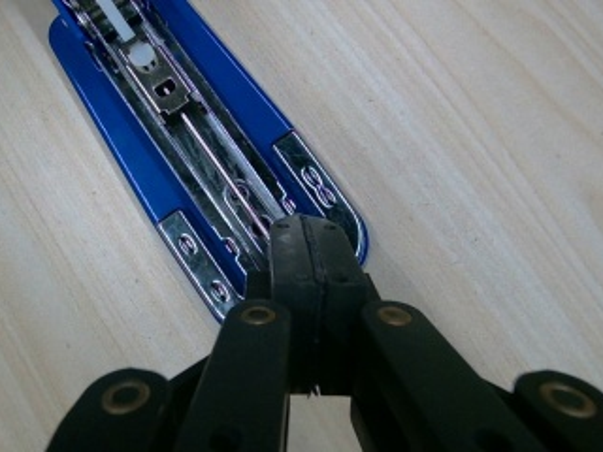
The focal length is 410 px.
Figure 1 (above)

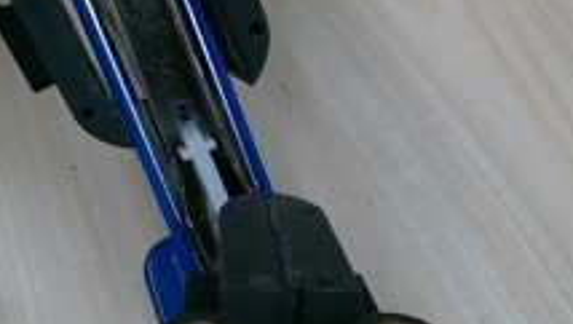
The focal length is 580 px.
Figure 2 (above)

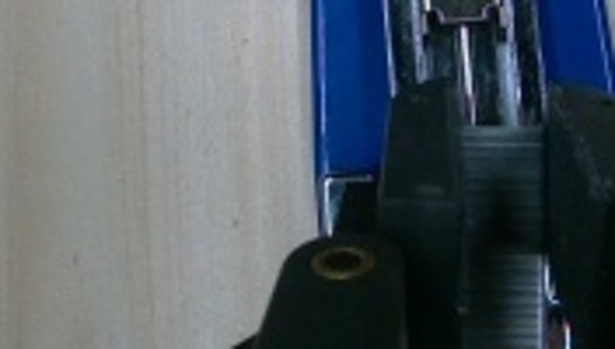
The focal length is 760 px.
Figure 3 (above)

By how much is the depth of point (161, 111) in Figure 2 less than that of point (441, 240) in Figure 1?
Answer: 3.7 centimeters
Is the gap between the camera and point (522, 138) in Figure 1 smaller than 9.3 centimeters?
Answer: No
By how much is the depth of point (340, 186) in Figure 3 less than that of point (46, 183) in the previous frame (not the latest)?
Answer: 5.9 centimeters
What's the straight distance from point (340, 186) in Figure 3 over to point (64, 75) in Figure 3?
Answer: 6.9 centimeters
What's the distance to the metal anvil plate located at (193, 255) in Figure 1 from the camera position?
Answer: 12.5 centimeters
